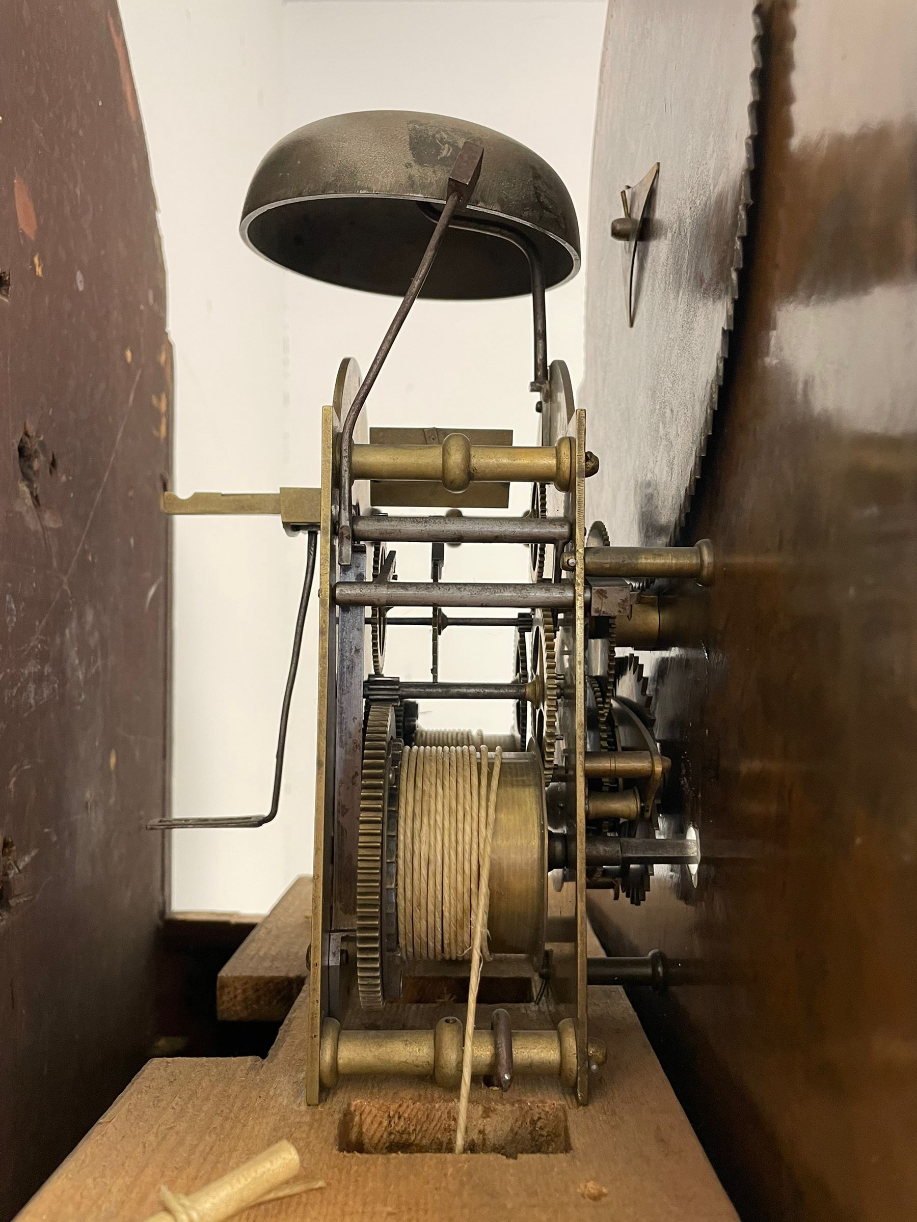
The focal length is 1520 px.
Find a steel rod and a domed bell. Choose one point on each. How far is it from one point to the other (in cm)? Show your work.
Steel rod: at (284, 721), depth ≈ 41.2 cm
Domed bell: at (395, 198), depth ≈ 41.5 cm
Offset across the image ≈ 14.6 cm
Depth offset = 41.5 - 41.2 = 0.3 cm
Distance = √(offset across the image² + depth offset²) = √(14.6² + 0.3²) = 14.6 cm
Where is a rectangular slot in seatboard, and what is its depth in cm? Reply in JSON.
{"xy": [440, 1128], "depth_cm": 35.5}
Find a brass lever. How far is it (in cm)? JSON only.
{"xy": [252, 505], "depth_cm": 40.6}
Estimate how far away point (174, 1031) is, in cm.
53.9
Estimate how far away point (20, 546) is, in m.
0.40
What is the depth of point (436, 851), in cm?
37.5
